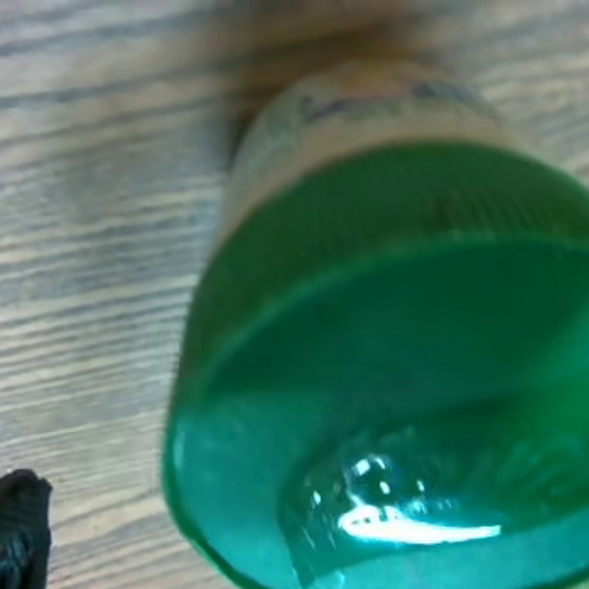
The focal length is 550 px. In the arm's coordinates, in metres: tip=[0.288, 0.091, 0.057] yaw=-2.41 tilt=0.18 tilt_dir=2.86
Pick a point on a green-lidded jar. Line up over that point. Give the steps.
Green-lidded jar: pixel (372, 336)
Where the gripper would land: (314, 298)
Error right in the image ≈ 0.003 m
Error up in the image ≈ 0.045 m, ignoring height (the point only appears below the landing spot because of the viewpoint)
Image right, in the arm's axes = (cos(yaw), sin(yaw)) = (cos(-2.41), sin(-2.41)) = (-0.744, -0.668)
Image up, in the arm's axes = (-sin(yaw), cos(yaw)) = (0.668, -0.744)
Move = error right × image right + error up × image up = 0.003 × (-0.744, -0.668) + 0.045 × (0.668, -0.744) = (0.028, -0.035) m
Target = tip + move = (0.288, 0.091) + (0.028, -0.035) = (0.316, 0.056) m
Length of the move = √(0.028² + (-0.035)²) = 0.045 m
Already lined up (within 0.02 m)? 0.045 ≥ 0.02, so no
